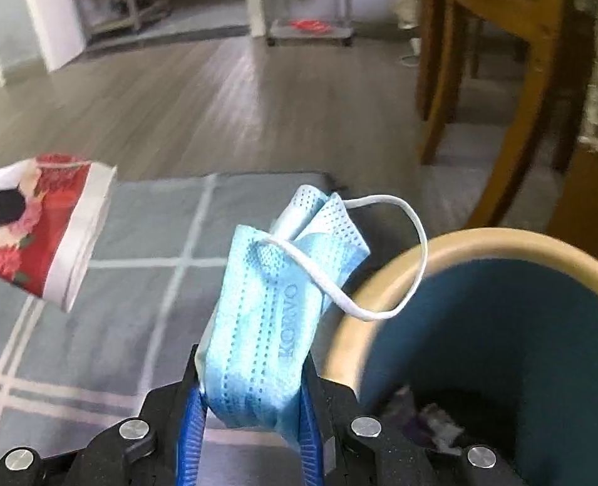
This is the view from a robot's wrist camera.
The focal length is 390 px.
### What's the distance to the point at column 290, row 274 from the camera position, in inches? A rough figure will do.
4

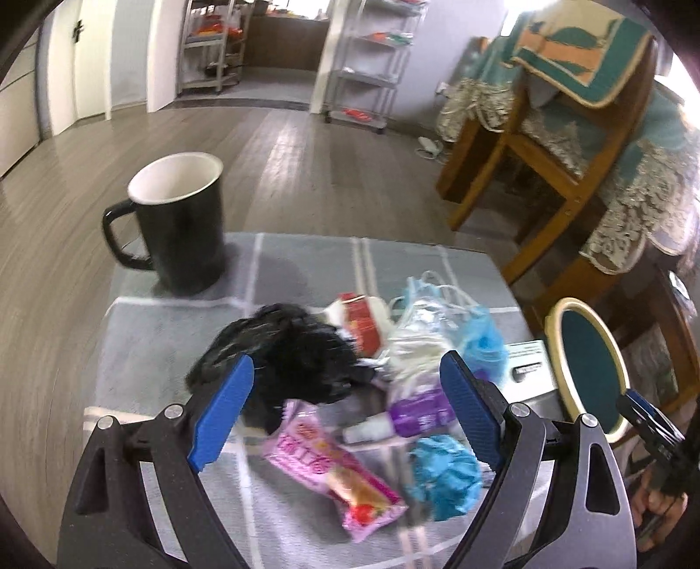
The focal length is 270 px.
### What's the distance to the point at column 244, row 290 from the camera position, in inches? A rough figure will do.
10

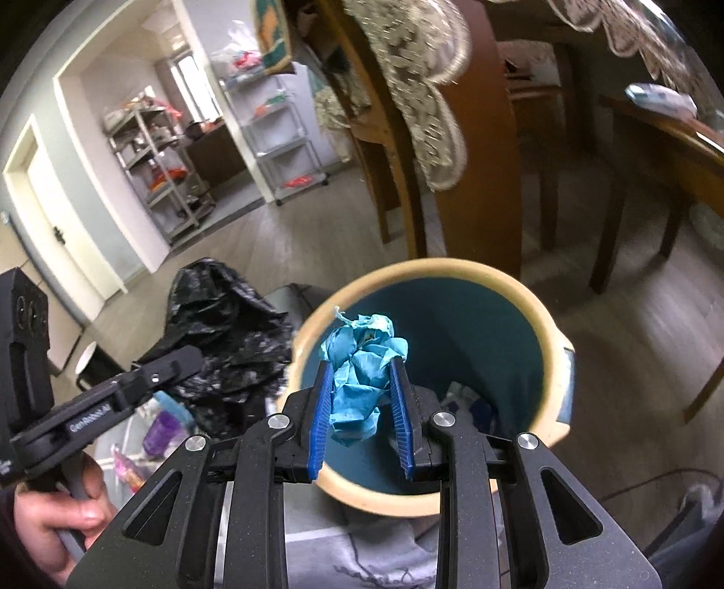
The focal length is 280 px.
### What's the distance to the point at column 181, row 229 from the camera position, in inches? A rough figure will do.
80

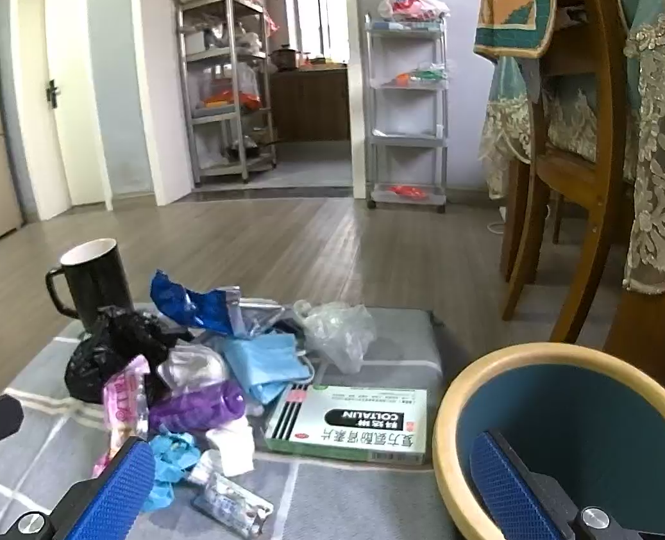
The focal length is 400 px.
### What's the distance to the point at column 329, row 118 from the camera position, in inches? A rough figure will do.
137

